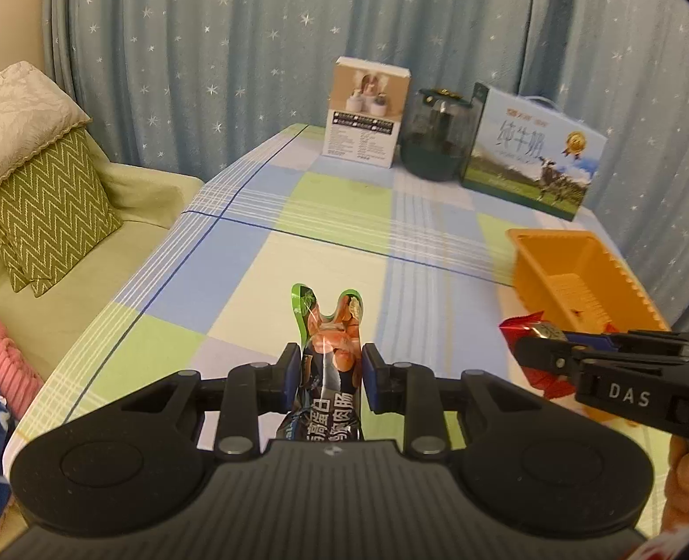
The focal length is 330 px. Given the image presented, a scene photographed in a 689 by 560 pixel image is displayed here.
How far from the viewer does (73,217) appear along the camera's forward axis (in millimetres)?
683

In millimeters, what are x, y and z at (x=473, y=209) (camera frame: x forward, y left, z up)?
(534, -225, 122)

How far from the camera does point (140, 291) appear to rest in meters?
0.302

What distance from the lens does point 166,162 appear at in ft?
3.095

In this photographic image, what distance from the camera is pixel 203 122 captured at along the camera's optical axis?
32.02 inches

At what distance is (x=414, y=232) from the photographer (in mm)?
447

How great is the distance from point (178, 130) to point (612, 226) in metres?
1.383

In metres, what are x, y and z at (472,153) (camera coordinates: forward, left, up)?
(0.546, -0.238, 0.231)

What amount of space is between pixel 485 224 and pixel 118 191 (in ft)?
3.376

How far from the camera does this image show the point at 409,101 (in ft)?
1.747

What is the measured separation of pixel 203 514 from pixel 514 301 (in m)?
0.411

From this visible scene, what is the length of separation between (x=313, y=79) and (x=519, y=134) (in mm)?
498

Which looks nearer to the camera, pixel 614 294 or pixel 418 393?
pixel 418 393

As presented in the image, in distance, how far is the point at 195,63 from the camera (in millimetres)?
709

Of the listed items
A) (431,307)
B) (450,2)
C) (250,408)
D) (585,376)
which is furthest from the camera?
(450,2)

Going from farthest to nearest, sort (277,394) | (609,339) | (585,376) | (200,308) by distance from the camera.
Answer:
(200,308) > (609,339) > (585,376) > (277,394)

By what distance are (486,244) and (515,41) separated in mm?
474

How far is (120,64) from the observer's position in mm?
721

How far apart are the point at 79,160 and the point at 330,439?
3.382 feet

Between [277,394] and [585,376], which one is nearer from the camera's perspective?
[277,394]

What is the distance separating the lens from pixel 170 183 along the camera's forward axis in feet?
2.664

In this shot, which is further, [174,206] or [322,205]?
[174,206]

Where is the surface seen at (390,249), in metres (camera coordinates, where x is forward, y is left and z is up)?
(0.414, -0.058, 0.038)
